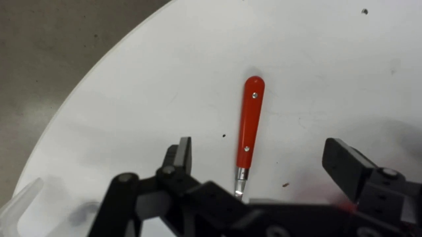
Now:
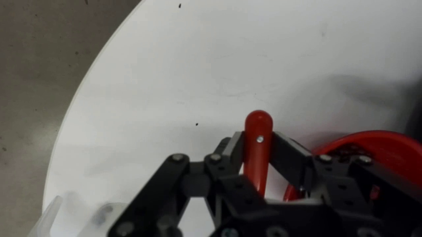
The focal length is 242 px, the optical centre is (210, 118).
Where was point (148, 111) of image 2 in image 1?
[173, 107]
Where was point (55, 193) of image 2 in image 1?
[37, 174]
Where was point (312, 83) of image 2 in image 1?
[365, 123]
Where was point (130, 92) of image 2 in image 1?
[160, 80]
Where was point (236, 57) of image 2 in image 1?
[291, 71]
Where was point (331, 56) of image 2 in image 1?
[395, 98]
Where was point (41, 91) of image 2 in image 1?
[49, 64]
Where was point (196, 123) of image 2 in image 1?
[223, 135]
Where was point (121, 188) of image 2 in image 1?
hidden
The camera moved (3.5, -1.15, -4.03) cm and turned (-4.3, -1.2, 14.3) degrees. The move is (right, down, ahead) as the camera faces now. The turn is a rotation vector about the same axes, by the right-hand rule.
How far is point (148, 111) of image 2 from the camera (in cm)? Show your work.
Match in image 1: (173, 107)
Lens distortion: small
Corrected for the turn = (173, 107) rotated by (4.3, 1.2, -14.3) degrees = (174, 98)
Shift in x = 174 - 148 = 26 px
Pixels from centre = 174 - 210 = -36 px
Depth = (focal length × move right - pixels from centre × move ahead) / shift = (242 × 3.5 - (-36) × (-4.03)) / 26 = (847 - 145.08) / 26 = 701.92 / 26 = 27.0 cm
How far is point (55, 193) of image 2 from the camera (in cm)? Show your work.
Match in image 1: (37, 174)
Lens distortion: small
Corrected for the turn = (37, 174) rotated by (4.3, 1.2, -14.3) degrees = (64, 193)
Shift in x = 64 - 55 = 9 px, too small to triangulate
Depth by eye ≈ 29.2 cm
